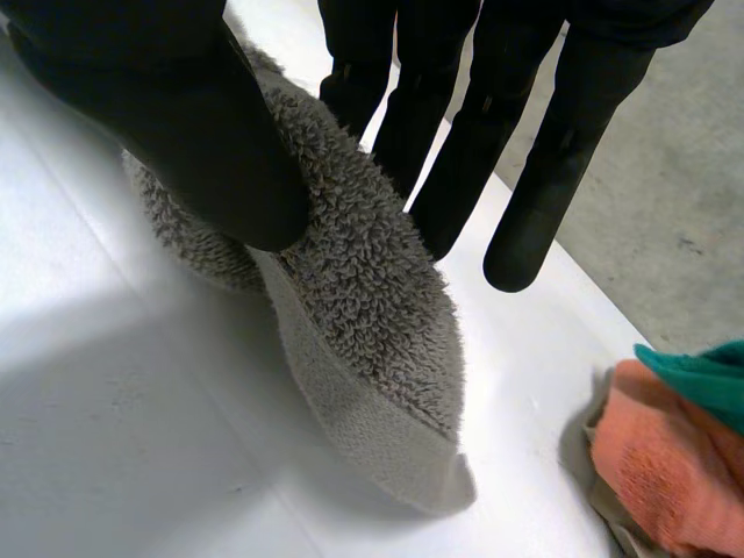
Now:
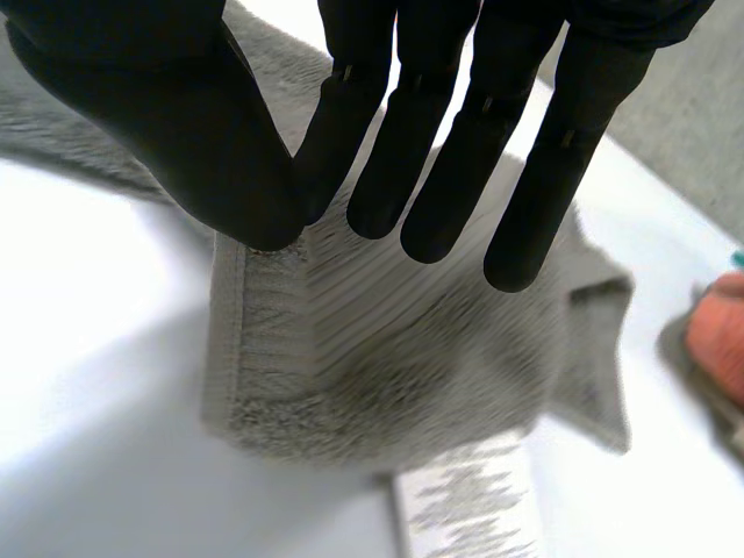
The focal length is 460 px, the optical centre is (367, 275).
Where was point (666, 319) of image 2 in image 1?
[567, 414]
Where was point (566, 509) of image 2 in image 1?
out of view
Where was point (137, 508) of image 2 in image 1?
out of view
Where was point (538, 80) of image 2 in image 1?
hidden
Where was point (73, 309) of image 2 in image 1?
out of view
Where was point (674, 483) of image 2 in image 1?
out of view
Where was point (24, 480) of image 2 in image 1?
out of view
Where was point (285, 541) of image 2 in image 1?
out of view
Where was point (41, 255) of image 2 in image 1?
out of view
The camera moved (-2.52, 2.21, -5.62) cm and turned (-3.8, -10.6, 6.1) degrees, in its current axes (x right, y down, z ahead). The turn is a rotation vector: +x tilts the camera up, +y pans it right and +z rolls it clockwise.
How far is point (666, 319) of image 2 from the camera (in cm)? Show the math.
In image 1: (567, 414)
Lens distortion: small
With the camera's turn undone = (567, 414) rotated by (3.8, 10.6, -6.1) degrees = (688, 366)
Shift in y = 366 - 319 = 47 px
Pixels from centre = 366 - 275 = 91 px
Depth = (focal length * move down - pixels from centre * move ahead) / shift = (460 * 2.21 - 91 * (-5.62)) / 47 = (1016.6 - (-511.42)) / 47 = 1528.02 / 47 = 32.5 cm
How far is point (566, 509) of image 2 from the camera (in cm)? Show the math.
In image 1: out of view, so can't triangulate
Depth: about 18.1 cm
